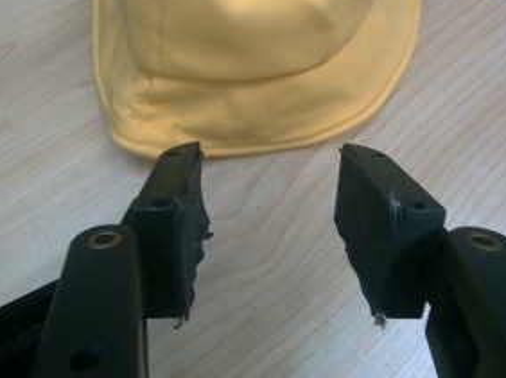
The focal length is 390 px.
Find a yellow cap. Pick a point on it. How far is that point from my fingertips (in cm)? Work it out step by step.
Where the fingertips would meet: at (268, 189), depth ≈ 11.4 cm
Yellow cap: at (255, 40), depth ≈ 14.5 cm
Forward = object depth − fingertip depth = 14.5 − 11.4 = 3.1 cm
Right of the fingertips ≈ -0.2 cm
Down from the fingertips ≈ -5.3 cm
Distance = √(forward² + right² + down²) = √(3.1² + (-0.2)² + (-5.3)²) = 6.1 cm
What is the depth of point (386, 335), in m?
0.16
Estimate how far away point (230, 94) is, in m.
0.17
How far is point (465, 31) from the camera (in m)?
0.22
